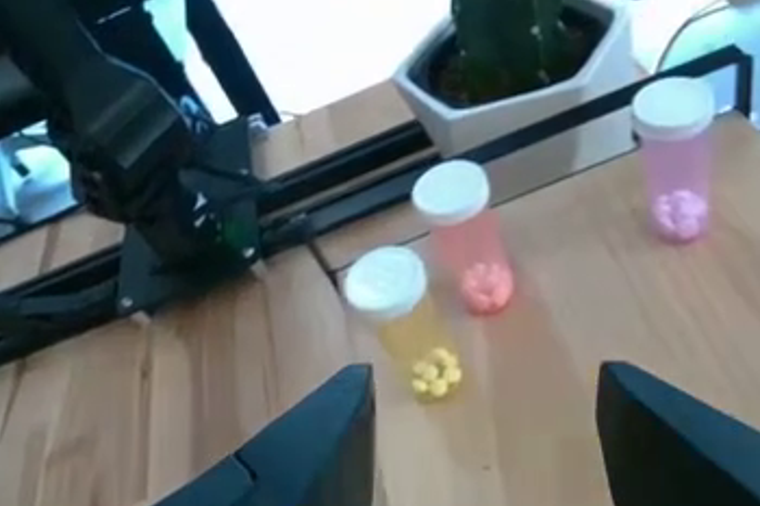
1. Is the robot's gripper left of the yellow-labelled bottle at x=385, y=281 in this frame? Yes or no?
No
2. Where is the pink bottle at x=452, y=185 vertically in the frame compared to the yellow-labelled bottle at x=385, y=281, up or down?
Up
